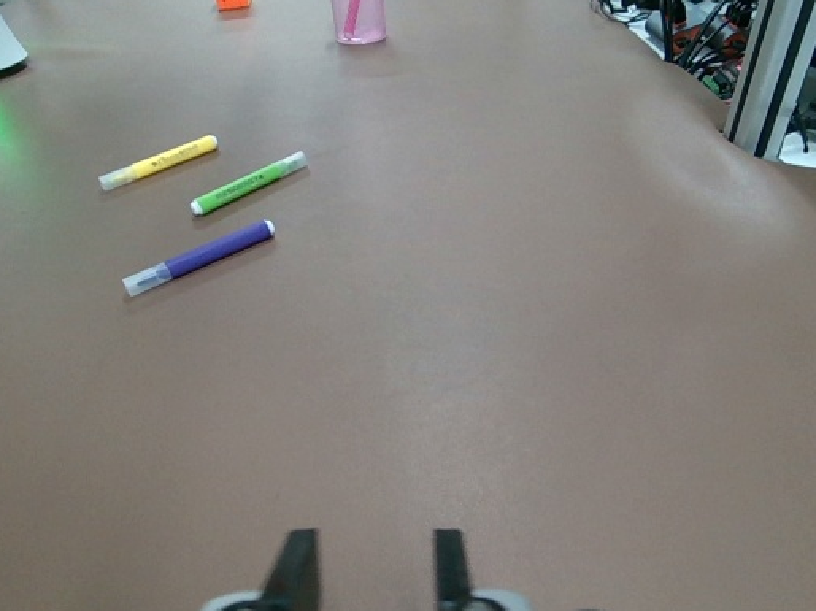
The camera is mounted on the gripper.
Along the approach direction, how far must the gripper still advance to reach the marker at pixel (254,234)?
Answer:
38.0 centimetres
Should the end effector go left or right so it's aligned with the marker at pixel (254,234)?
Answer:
Left
